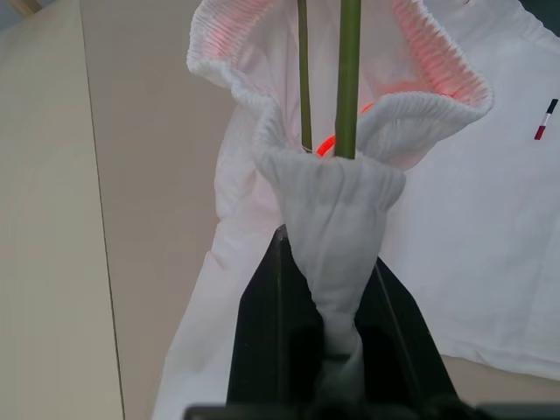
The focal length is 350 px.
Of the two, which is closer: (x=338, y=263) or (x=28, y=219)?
(x=338, y=263)

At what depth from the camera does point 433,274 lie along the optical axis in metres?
0.240

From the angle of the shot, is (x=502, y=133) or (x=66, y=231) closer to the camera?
(x=502, y=133)

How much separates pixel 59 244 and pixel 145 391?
0.197 m

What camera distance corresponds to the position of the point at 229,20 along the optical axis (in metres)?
0.119

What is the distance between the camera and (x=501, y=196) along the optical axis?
24.7 cm

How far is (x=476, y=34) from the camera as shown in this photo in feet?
1.012

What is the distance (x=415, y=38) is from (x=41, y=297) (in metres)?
0.403

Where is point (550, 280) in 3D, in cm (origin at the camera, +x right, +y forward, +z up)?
(17.7, 22.1, -4.6)

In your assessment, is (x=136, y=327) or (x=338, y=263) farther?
(x=136, y=327)

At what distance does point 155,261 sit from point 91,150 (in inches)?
7.18

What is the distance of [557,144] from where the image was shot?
248 millimetres

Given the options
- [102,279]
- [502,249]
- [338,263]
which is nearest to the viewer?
[338,263]

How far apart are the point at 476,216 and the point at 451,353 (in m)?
0.097

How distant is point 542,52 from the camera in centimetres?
27.6

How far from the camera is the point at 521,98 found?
0.888 ft

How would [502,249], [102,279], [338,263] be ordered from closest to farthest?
[338,263] < [502,249] < [102,279]

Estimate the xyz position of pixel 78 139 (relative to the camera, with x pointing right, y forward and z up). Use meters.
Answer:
(-0.250, 0.425, 0.088)

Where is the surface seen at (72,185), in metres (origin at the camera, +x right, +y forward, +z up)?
(-0.241, 0.398, 0.029)

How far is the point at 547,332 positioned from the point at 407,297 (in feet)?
0.703

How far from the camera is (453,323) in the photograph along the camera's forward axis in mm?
226

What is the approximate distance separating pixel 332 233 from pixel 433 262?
21.3 cm

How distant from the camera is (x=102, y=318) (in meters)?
0.318
